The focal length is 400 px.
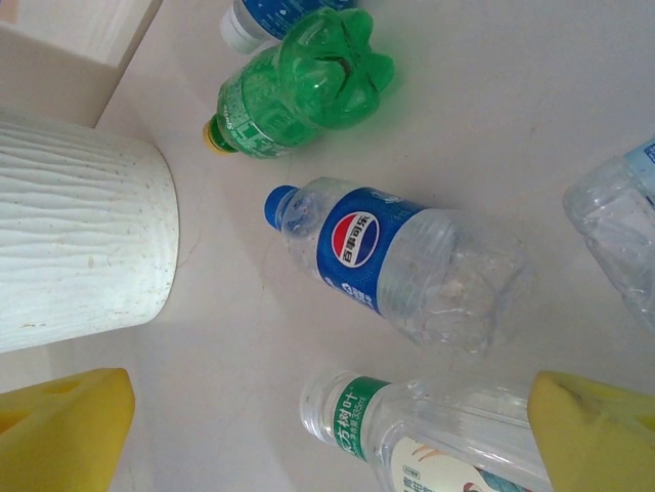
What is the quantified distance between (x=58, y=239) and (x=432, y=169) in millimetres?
305

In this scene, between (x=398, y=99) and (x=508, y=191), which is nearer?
(x=508, y=191)

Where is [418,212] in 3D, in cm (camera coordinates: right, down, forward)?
(4.0, -1.4, 17.5)

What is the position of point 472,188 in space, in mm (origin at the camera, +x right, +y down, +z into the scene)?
(74, -29, 202)

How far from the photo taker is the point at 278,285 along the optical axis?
308 millimetres

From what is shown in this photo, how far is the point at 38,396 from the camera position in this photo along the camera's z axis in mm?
76

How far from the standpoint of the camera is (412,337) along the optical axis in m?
0.167

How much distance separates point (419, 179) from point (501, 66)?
6.8cm

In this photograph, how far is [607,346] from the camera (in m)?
0.163

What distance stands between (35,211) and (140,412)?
28.8 cm

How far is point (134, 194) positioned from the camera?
0.386 m

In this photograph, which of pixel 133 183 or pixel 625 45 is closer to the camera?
pixel 625 45

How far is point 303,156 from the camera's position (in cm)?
28.9

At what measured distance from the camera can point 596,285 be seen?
166mm

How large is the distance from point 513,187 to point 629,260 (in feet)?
0.268

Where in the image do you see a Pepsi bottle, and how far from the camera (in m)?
(394, 261), 0.166 m

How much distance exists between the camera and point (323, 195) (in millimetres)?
207

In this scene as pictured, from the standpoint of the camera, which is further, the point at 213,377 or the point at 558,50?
the point at 213,377
